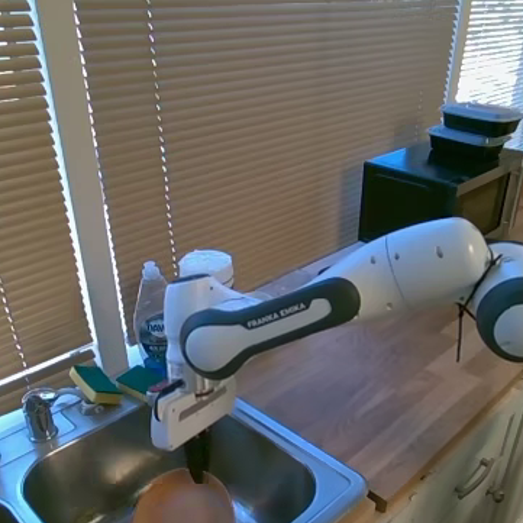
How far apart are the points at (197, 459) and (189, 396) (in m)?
0.125
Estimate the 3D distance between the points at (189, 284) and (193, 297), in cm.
2.1
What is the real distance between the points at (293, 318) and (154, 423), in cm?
28.9
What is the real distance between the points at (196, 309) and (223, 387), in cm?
18.6
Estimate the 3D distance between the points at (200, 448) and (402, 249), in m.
0.472
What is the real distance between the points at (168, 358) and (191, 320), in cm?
13.7
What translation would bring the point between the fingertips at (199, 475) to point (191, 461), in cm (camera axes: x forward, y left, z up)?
-1.9, 1.0, 2.9
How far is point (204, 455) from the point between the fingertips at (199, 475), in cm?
4.0
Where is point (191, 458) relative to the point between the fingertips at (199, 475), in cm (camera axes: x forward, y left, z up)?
-2.2, 1.0, 3.5
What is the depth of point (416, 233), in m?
0.747
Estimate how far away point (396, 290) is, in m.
0.754
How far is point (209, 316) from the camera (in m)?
0.793
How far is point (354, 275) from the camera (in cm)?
75.6
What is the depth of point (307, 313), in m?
0.756
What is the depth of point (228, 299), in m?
0.887
